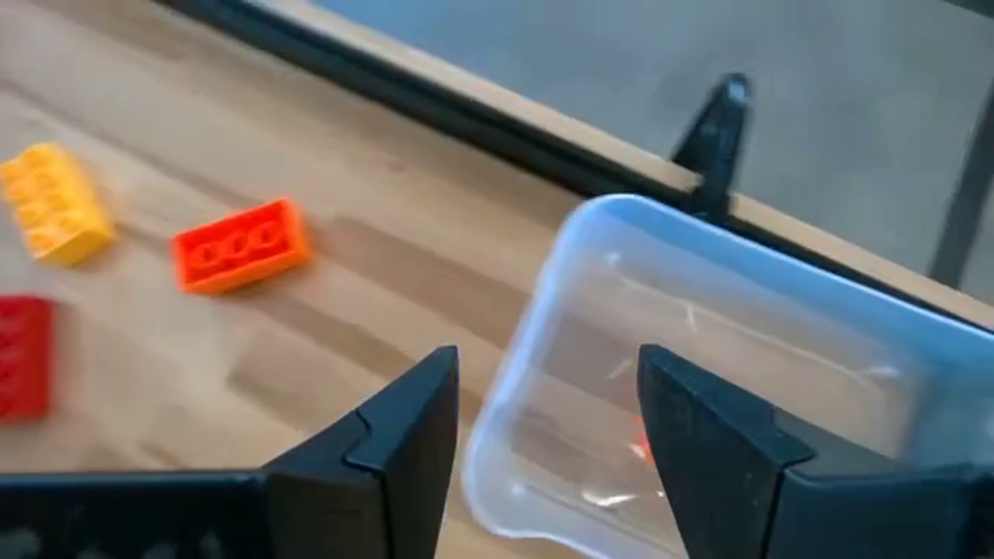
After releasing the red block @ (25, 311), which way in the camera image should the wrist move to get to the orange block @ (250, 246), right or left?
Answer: Right.
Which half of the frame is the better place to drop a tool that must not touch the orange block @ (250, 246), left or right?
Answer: Right.
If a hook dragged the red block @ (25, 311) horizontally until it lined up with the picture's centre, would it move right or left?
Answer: Right.
